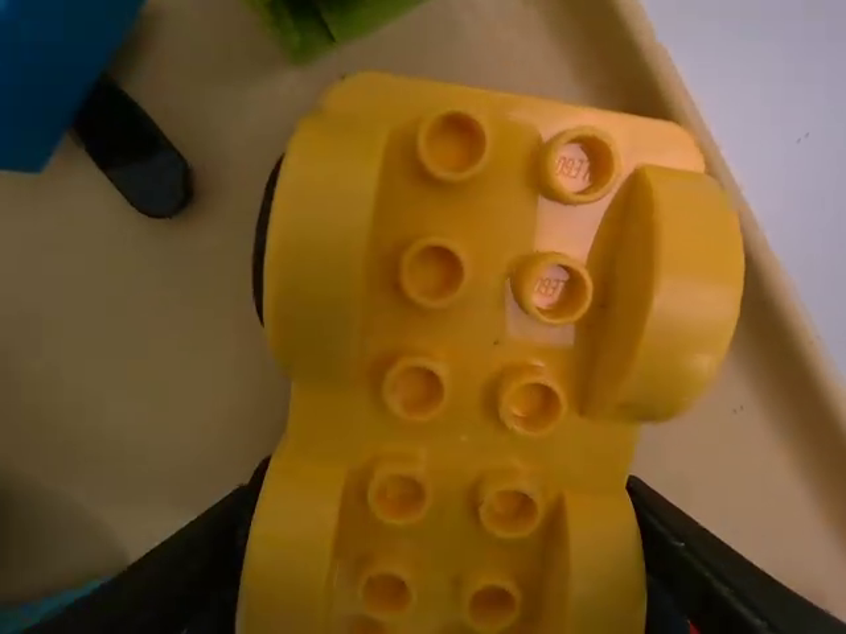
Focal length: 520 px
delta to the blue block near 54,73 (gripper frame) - 5cm left, 7cm up and 1cm forward
